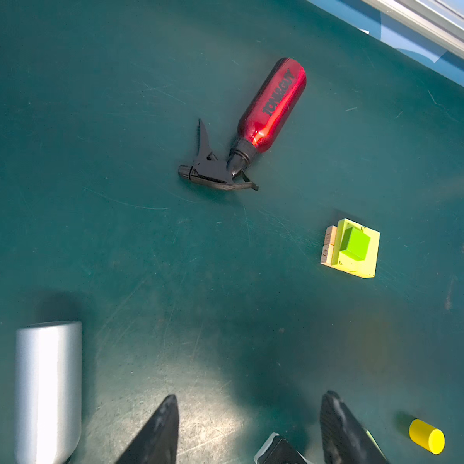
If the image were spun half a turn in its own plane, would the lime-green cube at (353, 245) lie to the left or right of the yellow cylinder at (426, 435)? right
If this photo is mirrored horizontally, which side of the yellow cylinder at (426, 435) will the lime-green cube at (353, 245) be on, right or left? right
